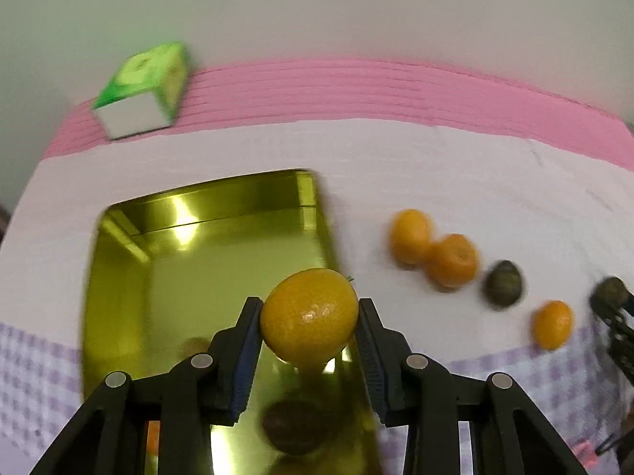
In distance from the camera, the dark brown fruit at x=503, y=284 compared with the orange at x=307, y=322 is farther.
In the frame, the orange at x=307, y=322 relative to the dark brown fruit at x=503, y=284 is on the left.
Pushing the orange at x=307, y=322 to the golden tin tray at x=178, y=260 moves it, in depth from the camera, farther
